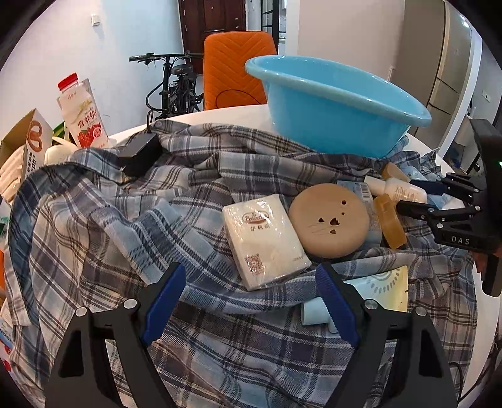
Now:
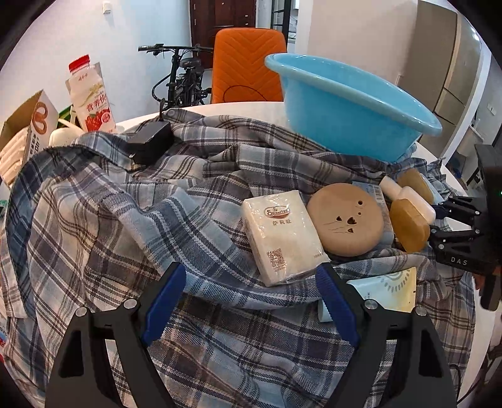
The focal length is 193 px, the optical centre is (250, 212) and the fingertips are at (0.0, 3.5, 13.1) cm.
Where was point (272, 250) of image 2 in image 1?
[250, 255]
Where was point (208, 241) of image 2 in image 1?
[189, 249]
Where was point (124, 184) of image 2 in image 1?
[113, 197]
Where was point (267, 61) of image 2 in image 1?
[248, 66]
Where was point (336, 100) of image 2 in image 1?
[319, 101]
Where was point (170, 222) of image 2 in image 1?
[152, 231]
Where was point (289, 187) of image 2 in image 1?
[271, 191]
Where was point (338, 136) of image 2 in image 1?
[324, 136]
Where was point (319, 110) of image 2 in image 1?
[303, 112]
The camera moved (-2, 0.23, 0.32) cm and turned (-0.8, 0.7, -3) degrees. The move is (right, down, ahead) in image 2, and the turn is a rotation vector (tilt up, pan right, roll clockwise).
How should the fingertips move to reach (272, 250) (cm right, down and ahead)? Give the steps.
Same point in image 1: (250, 255)
Lens distortion: small
Without the rotation = (250, 255) rotated by (0.8, -0.7, 3) degrees = (245, 252)
Disparity in x = 245 - 272 = -27 px
Pixels from centre = 245 - 250 = -5 px
Depth = (focal length * move right - pixels from centre * move ahead) / disparity = (193 * (-2) - (-5) * 0.32) / (-27) = (-386 - (-1.6)) / (-27) = -384.4 / (-27) = 14.2 cm
Right of the camera = (x - centre x) * depth / focal length = (272 - 250) * 14.2 / 193 = 1.6 cm
Down from the camera = (y - centre y) * depth / focal length = (250 - 212) * 14.2 / 193 = 2.8 cm
From the fingertips = (right, down, depth) - fingertips = (1.6, 2.8, 14.2) - (0.0, 3.5, 13.1) = (1.6, -0.7, 1.1) cm
Between the fingers? maybe
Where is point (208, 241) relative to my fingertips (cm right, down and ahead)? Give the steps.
Same point in image 1: (189, 249)
Lens distortion: small
Without the rotation = (189, 249) rotated by (0.8, -0.7, 3) degrees = (185, 243)
Disparity in x = 185 - 208 = -23 px
Pixels from centre = 185 - 250 = -65 px
Depth = (focal length * move right - pixels from centre * move ahead) / disparity = (193 * (-2) - (-65) * 0.32) / (-23) = (-386 - (-20.8)) / (-23) = -365.2 / (-23) = 15.9 cm
Right of the camera ~ -3.6 cm
Down from the camera ~ 2.5 cm
From the fingertips = (right, down, depth) - fingertips = (-3.6, 2.5, 15.9) - (0.0, 3.5, 13.1) = (-3.6, -1.0, 2.8) cm
Between the fingers? no
